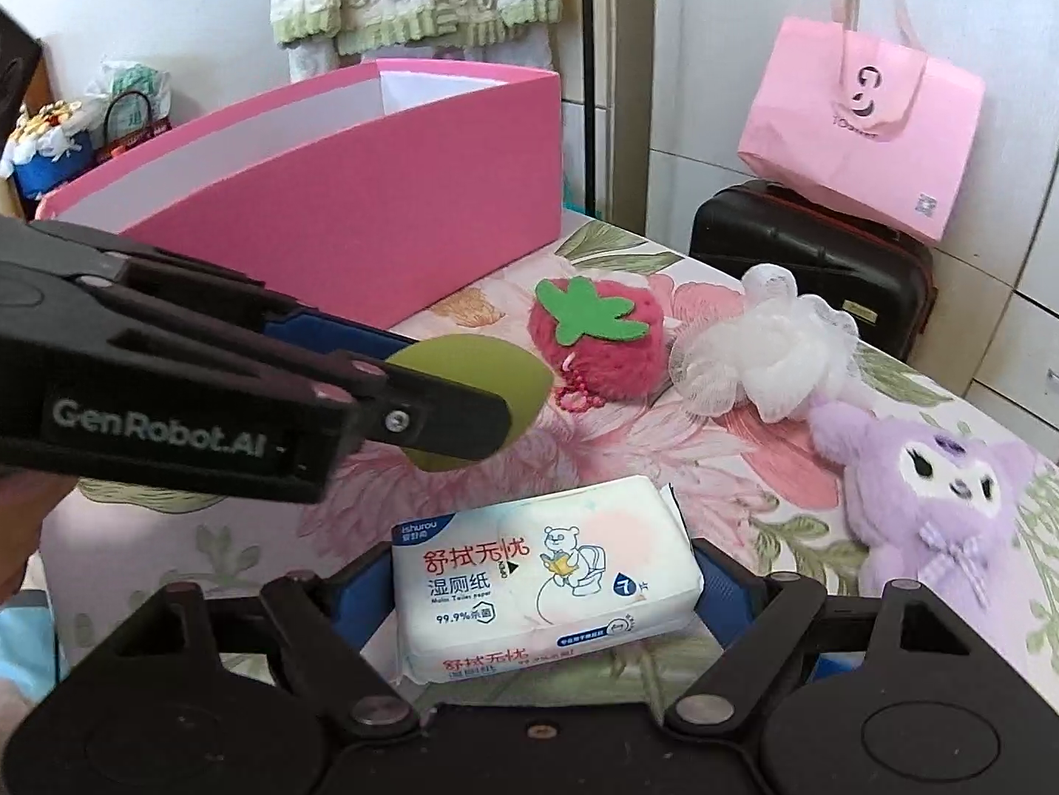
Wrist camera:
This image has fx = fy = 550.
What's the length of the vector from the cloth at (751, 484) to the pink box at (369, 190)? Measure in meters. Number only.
0.207
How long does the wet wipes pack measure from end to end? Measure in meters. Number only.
0.071
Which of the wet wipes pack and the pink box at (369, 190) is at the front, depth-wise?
wet wipes pack
